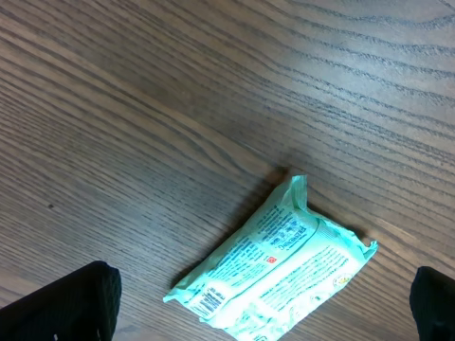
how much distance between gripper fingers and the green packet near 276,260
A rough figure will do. Around 9 centimetres, I'd say.
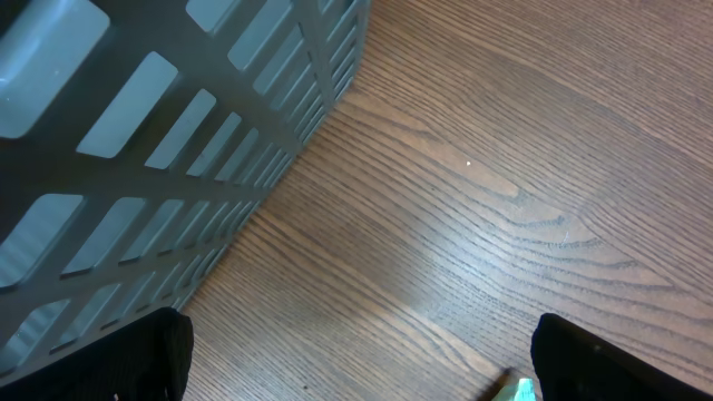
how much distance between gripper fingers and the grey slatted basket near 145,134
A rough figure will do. Around 8 centimetres, I'd say.
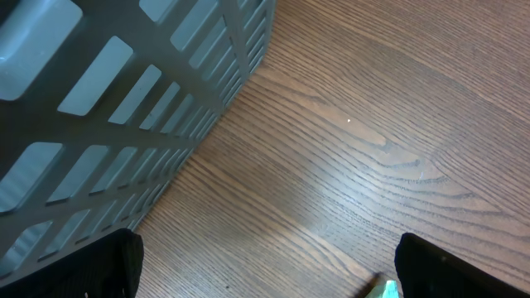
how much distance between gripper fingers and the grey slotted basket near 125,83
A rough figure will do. Around 8 centimetres, I'd say.
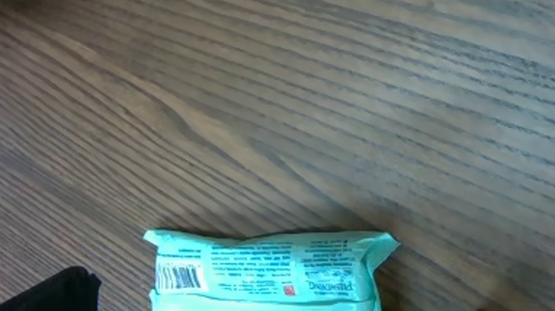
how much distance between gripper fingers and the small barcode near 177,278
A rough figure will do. Around 16 centimetres, I'd say.
